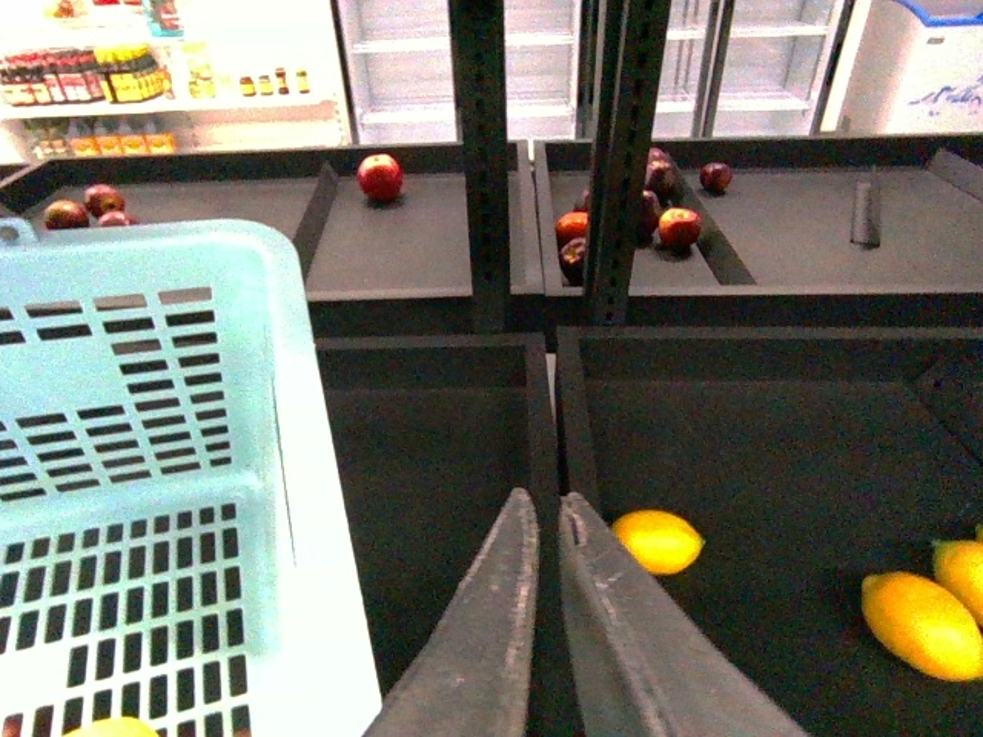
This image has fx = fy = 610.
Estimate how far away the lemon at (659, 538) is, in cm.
53.2
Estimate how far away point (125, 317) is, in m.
0.30
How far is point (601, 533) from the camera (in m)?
0.09
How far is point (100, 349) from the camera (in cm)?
31.5
